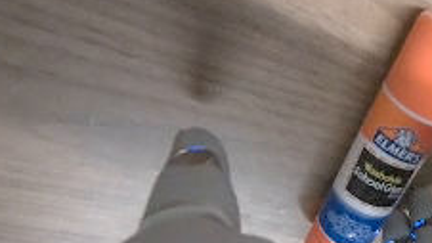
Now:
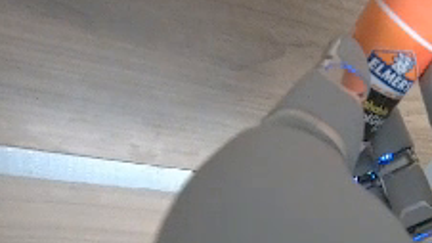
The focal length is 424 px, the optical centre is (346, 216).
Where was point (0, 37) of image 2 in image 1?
[36, 186]
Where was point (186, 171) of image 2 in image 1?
out of view
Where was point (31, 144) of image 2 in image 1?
out of view
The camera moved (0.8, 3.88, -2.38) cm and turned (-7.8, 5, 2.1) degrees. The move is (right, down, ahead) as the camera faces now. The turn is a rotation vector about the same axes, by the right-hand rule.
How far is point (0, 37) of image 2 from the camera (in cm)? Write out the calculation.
Match in image 1: (36, 186)
Lens distortion: small, but non-square pixels can throw off triangulation
Estimated depth ~ 16.8 cm
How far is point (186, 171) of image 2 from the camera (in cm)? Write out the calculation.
Match in image 1: out of view, so can't triangulate
Estimated depth ~ 24.5 cm
